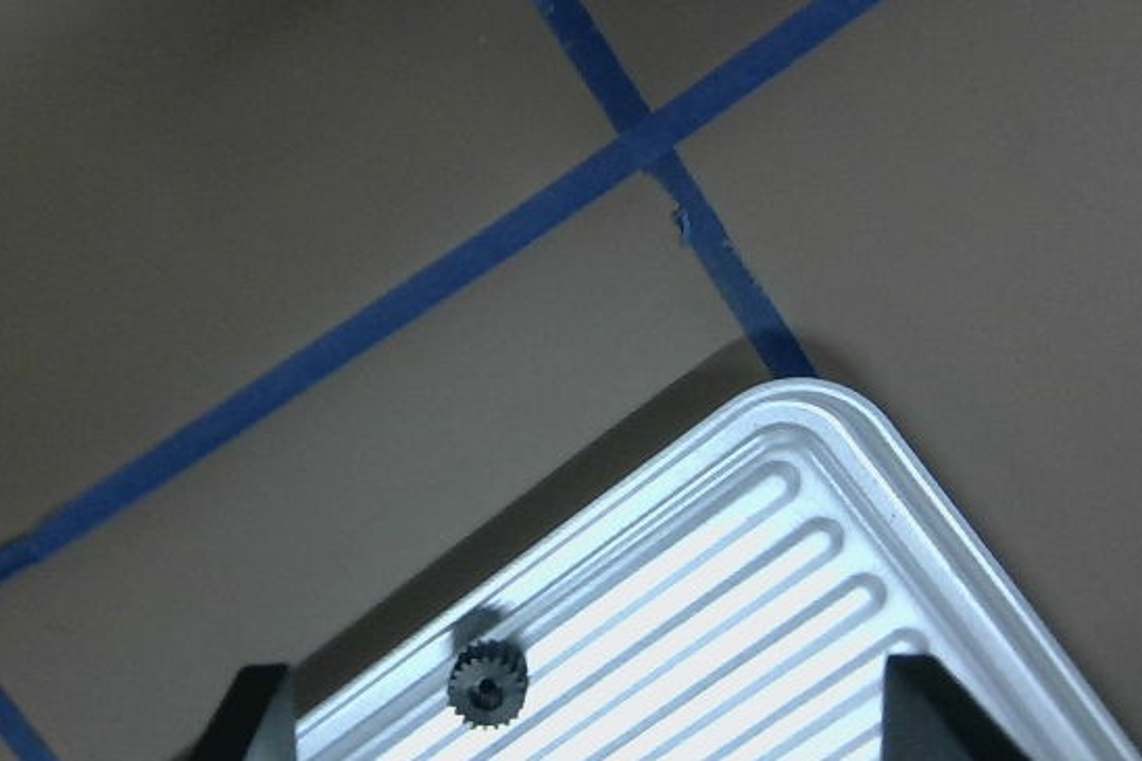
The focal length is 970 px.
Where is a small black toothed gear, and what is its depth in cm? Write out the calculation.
Location: (490, 678)
Endpoints: (488, 641), (488, 726)
Size in the image = 726 − 641 = 85 px
Actual size ≈ 2.2 cm
Distance from the camera = focal length × actual size / size in the image = 970 × 2.2 / 85 = 25.1 cm
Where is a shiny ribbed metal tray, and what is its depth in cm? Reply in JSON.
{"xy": [707, 624], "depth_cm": 26.5}
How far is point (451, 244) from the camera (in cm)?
25.3
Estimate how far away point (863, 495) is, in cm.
25.7
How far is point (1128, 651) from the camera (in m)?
0.26
